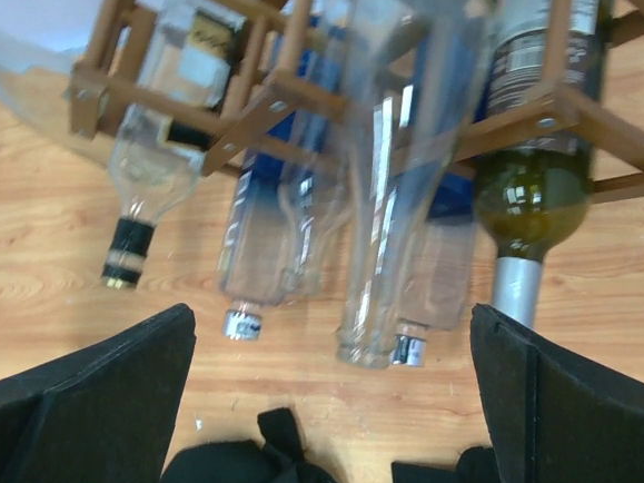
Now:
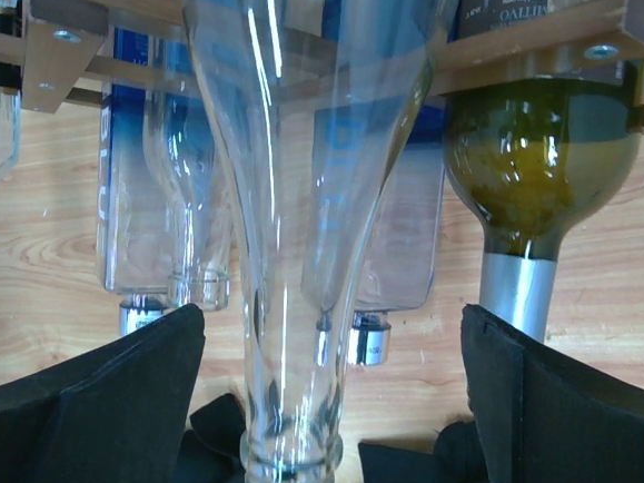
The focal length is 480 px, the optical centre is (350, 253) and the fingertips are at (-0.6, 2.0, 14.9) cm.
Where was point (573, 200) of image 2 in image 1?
[550, 224]
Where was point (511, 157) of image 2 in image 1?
[512, 198]
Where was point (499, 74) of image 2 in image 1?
[500, 143]
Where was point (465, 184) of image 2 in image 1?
[485, 218]
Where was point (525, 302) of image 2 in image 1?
[521, 295]
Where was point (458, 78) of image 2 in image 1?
[478, 145]
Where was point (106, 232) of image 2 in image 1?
[231, 252]
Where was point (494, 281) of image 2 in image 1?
[501, 282]
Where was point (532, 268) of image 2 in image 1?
[524, 266]
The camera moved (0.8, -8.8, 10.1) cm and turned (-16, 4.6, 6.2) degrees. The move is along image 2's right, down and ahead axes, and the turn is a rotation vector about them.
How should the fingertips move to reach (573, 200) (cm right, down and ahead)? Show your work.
Same point in image 1: (550, 224)
Lens distortion: small
Without the rotation = (550, 224) rotated by (16, -4.6, -6.2) degrees = (505, 66)
Disparity in y = 66 - 200 = -134 px
Pixels from centre = 66 - 253 = -187 px
Depth = (focal length × move down - pixels from centre × move ahead) / disparity = (480 × (-8.8) - (-187) × 10.1) / (-134) = (-4224 - (-1888.7)) / (-134) = -2335.3 / (-134) = 17.4 cm
Right of the camera = (x - centre x) × depth / focal length = (573 - 350) × 17.4 / 480 = 8.1 cm
Down from the camera = (y - centre y) × depth / focal length = (200 - 253) × 17.4 / 480 = -1.9 cm
From the fingertips = (right, down, depth) - fingertips = (8.1, -1.9, 17.4) - (-0.6, 2.0, 14.9) = (8.7, -3.9, 2.5) cm
Would closing now pinch that exact spot? no
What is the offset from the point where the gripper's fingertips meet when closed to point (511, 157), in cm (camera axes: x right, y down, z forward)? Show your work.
Same point in image 1: (512, 198)
Lens distortion: small
Without the rotation = (512, 198) rotated by (16, -4.6, -6.2) degrees = (466, 40)
Disparity in y = 40 - 157 = -117 px
Pixels from centre = 40 - 253 = -213 px
Depth = (focal length × move down - pixels from centre × move ahead) / disparity = (480 × (-8.8) - (-213) × 10.1) / (-117) = (-4224 - (-2151.3)) / (-117) = -2072.7 / (-117) = 17.7 cm
Right of the camera = (x - centre x) × depth / focal length = (511 - 350) × 17.7 / 480 = 5.9 cm
Down from the camera = (y - centre y) × depth / focal length = (157 - 253) × 17.7 / 480 = -3.5 cm
From the fingertips = (right, down, depth) - fingertips = (5.9, -3.5, 17.7) - (-0.6, 2.0, 14.9) = (6.5, -5.5, 2.8) cm
Would closing now pinch that exact spot? no
